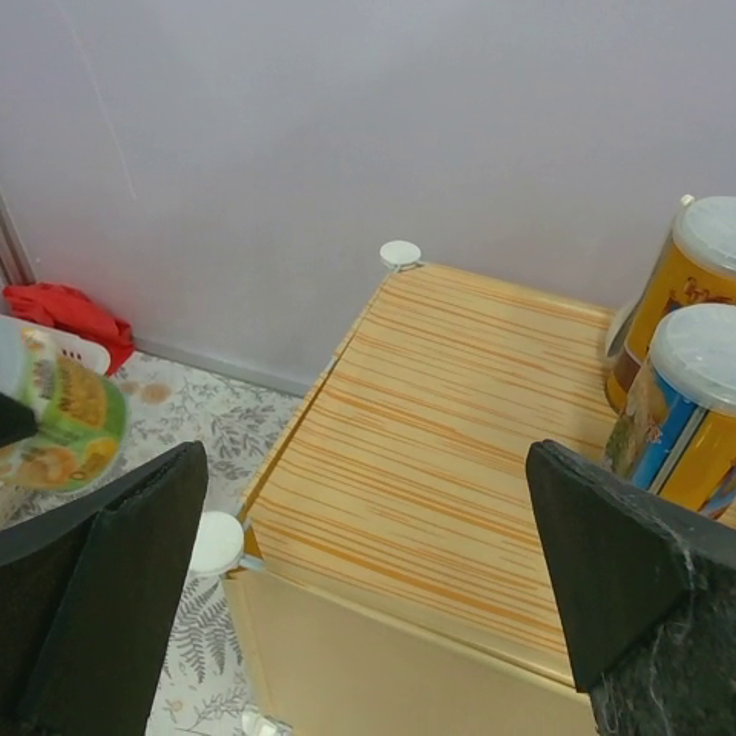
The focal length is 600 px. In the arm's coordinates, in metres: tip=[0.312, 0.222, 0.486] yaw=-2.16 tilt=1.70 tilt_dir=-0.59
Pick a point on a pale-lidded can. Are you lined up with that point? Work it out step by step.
Pale-lidded can: pixel (727, 376)
Where the gripper would land if lowered vertically: (351, 713)
Error right in the image ≈ 0.151 m
Error up in the image ≈ 0.084 m
Image right, in the arm's axes = (cos(yaw), sin(yaw)) = (cos(-2.16), sin(-2.16)) = (-0.556, -0.831)
Image up, in the arm's axes = (-sin(yaw), cos(yaw)) = (0.831, -0.556)
Move = error right · image right + error up · image up = 0.151 · (-0.556, -0.831) + 0.084 · (0.831, -0.556) = (-0.014, -0.172) m
Target = tip + move = (0.312, 0.222) + (-0.014, -0.172) = (0.298, 0.050) m
Distance to move = √((-0.014)² + (-0.172)²) = 0.173 m
Lined up (within 0.02 m)? 0.173 ≥ 0.02, so no
